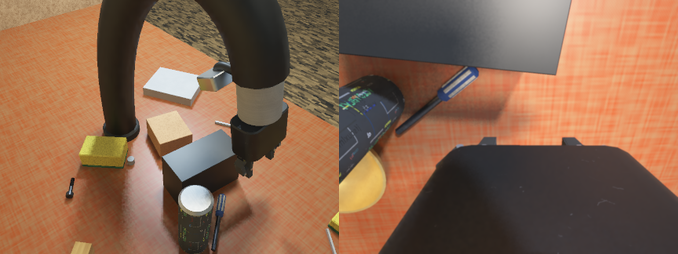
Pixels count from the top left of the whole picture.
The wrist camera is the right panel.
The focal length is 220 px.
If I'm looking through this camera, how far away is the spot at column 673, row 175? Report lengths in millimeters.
About 326 millimeters.
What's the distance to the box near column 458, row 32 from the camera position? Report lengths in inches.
About 5.3 inches.
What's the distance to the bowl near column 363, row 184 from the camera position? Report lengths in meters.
About 0.277 meters.
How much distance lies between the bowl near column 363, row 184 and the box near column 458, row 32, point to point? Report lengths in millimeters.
About 244 millimeters.
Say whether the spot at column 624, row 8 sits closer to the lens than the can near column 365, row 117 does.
No.
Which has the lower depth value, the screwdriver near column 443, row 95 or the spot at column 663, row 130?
The screwdriver near column 443, row 95.
